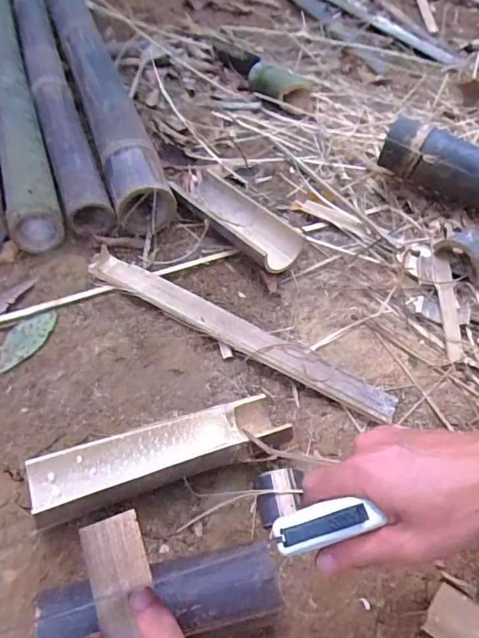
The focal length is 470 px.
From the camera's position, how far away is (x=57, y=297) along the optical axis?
2.032 ft

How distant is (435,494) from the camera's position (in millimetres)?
284

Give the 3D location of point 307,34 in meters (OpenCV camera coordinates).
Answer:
(0.193, -0.806, 1.342)

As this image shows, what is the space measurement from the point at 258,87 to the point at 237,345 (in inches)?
25.98

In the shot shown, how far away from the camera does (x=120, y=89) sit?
0.847m

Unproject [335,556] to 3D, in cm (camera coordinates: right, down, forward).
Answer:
(6.2, 15.3, 30.6)

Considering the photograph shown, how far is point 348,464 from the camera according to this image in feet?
0.999

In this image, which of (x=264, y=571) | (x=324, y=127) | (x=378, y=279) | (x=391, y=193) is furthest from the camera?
(x=324, y=127)

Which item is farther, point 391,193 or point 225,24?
point 225,24

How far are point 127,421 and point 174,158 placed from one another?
1.737 ft

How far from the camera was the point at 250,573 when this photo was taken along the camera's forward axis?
14.96 inches

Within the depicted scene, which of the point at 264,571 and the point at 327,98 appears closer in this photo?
the point at 264,571

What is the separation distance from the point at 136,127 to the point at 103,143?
74 millimetres

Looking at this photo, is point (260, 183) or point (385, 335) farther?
point (260, 183)

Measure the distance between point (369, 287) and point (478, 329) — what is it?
0.497 ft

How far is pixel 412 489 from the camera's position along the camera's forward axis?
286 millimetres

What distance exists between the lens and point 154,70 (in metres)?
1.127

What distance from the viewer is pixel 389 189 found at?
0.809m

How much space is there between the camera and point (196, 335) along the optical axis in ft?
1.941

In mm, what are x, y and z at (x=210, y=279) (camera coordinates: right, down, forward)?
(-41, -55, 668)

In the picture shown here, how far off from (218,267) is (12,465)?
1.184 feet

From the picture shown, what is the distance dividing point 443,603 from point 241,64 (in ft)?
3.738

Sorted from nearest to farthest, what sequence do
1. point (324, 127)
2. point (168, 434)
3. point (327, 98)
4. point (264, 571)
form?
point (264, 571), point (168, 434), point (324, 127), point (327, 98)
